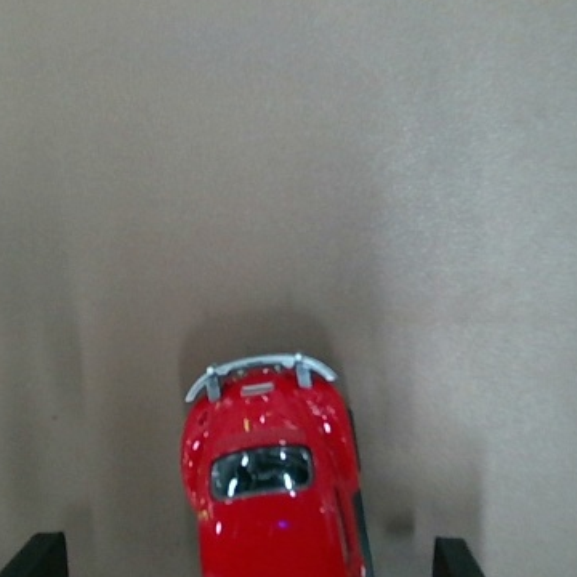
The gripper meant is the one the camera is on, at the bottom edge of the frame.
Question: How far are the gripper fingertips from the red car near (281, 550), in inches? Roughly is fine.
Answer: 1 inch.

